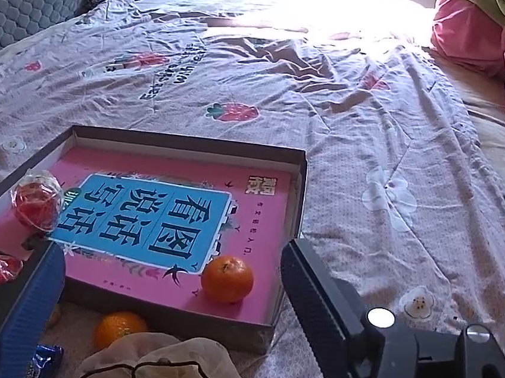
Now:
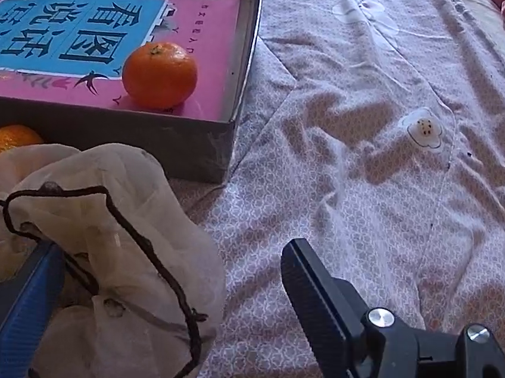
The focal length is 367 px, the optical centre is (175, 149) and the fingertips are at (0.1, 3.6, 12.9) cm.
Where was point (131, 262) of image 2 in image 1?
out of view
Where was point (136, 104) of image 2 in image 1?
[209, 300]
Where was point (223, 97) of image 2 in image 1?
[271, 296]
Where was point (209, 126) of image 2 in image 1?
[259, 327]
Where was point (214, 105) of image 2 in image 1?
[264, 303]
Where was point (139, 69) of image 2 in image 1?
[213, 279]
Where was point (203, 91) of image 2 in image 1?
[257, 290]
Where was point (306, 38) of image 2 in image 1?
[337, 232]
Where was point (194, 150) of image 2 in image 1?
[248, 337]
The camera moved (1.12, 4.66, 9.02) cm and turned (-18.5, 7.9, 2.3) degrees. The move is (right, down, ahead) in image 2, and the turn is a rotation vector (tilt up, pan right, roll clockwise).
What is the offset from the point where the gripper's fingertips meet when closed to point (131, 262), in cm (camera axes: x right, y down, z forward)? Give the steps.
Match in image 1: out of view, so can't triangulate
Depth by eye ≈ 9.5 cm
Right of the camera ≈ -1.2 cm
Down from the camera ≈ 3.1 cm
From the fingertips = (right, down, depth) - fingertips = (-1.2, 3.1, 9.5) - (0.1, 3.6, 12.9) = (-1.3, -0.5, -3.4) cm
If I closed now, would that point be between the fingertips? maybe
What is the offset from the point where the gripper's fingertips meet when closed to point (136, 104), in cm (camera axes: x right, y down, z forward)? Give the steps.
Match in image 1: (209, 300)
Lens distortion: too large to triangulate
Depth by eye ≈ 19.2 cm
Right of the camera = (x - centre x) * depth / focal length = (136 - 175) * 19.2 / 367 = -2.0 cm
Down from the camera = (y - centre y) * depth / focal length = (104 - 149) * 19.2 / 367 = -2.4 cm
From the fingertips = (right, down, depth) - fingertips = (-2.0, -2.4, 19.2) - (0.1, 3.6, 12.9) = (-2.1, -6.0, 6.3) cm
If I closed now, would that point be between the fingertips? no
